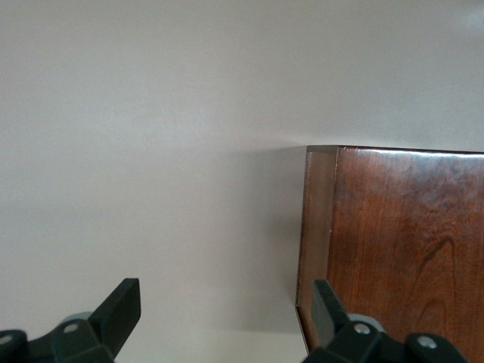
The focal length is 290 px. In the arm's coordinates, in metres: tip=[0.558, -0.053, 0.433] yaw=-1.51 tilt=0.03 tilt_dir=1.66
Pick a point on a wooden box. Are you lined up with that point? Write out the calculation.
Wooden box: at (392, 232)
Spot straight below the gripper: (245, 196)
Error right in the image ≈ 0.200 m
Error up in the image ≈ -0.024 m
Image right, in the arm's axes = (cos(yaw), sin(yaw)) = (cos(-1.51), sin(-1.51)) = (0.061, -0.998)
Image up, in the arm's axes = (-sin(yaw), cos(yaw)) = (0.998, 0.061)
Move = error right · image right + error up · image up = 0.200 · (0.061, -0.998) + (-0.024) · (0.998, 0.061) = (-0.012, -0.201) m
Goal = tip + move = (0.558, -0.053) + (-0.012, -0.201) = (0.546, -0.254) m
Distance to move = √((-0.012)² + (-0.201)²) = 0.201 m
Lined up (within 0.02 m)? 0.201 ≥ 0.02, so no
